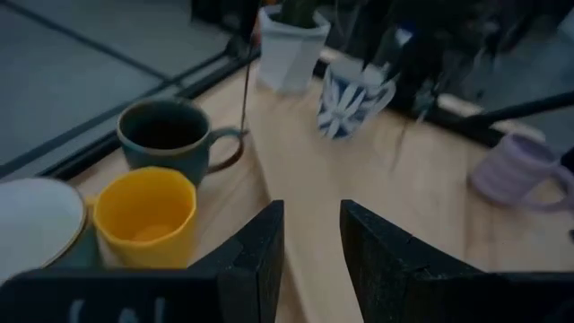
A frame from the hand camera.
If the gripper moved sideways into the handle near column 230, row 131, which side of the gripper, left or right, would lead into the contact, as the camera sees it?
=> left
Which side of the smooth blue mug near column 168, row 137 would you tap to send it toward the middle of the picture, right or left?
=> left
Which of right or left would make the claim 'the smooth blue mug near column 168, row 137 isn't on the gripper's ___' the truth, judging by the camera view?
=> right
